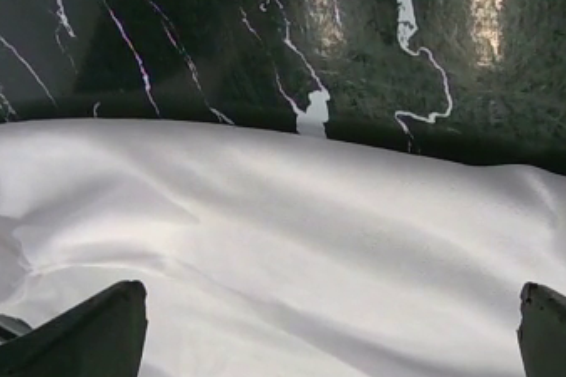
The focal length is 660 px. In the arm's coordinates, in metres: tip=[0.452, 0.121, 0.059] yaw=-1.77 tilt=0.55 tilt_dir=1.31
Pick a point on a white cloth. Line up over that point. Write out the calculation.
White cloth: at (332, 282)
Where the gripper would land: (417, 174)
Error right in the picture ≈ -0.026 m
Error up in the picture ≈ -0.067 m
Picture right, in the arm's axes = (cos(yaw), sin(yaw)) = (cos(-1.77), sin(-1.77)) = (-0.198, -0.980)
Picture up, in the arm's axes = (-sin(yaw), cos(yaw)) = (0.980, -0.198)
Move = error right × picture right + error up × picture up = -0.026 × (-0.198, -0.980) + (-0.067) × (0.980, -0.198) = (-0.061, 0.039) m
New position = tip + move = (0.452, 0.121) + (-0.061, 0.039) = (0.391, 0.160) m
Length of the move = √((-0.061)² + 0.039²) = 0.072 m
Lined up to begin with (within 0.02 m)? 0.072 ≥ 0.02, so no
